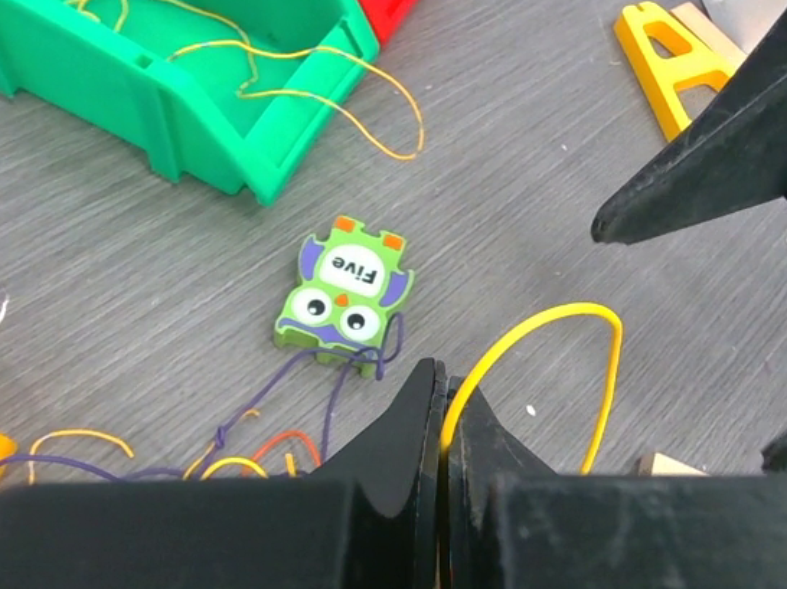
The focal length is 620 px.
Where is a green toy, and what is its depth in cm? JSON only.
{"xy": [345, 300], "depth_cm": 28.8}
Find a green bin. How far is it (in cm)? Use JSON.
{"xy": [52, 54], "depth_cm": 26.7}
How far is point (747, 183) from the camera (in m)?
0.186
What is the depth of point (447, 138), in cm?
36.8
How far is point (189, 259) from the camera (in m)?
0.296
